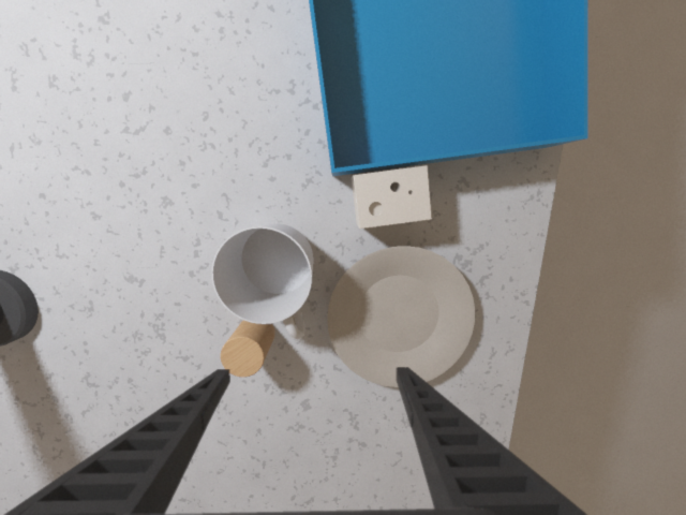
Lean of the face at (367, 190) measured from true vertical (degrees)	90 deg
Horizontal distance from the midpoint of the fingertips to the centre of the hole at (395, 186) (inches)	4.3 inches
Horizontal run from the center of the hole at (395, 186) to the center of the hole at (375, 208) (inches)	1.1 inches
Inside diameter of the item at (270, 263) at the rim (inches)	3.6 inches
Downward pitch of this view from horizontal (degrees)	80 deg
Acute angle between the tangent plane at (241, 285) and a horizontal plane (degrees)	87 deg
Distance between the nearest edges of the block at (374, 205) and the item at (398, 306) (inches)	1.1 inches
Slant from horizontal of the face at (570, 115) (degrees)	90 deg
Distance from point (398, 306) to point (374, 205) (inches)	5.3 inches
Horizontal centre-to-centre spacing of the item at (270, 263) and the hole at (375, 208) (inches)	5.0 inches
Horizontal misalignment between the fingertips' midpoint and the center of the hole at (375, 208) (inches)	3.2 inches
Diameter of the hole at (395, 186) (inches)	0.4 inches
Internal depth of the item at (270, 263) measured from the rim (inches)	3.2 inches
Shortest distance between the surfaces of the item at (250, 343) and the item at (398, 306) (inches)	2.6 inches
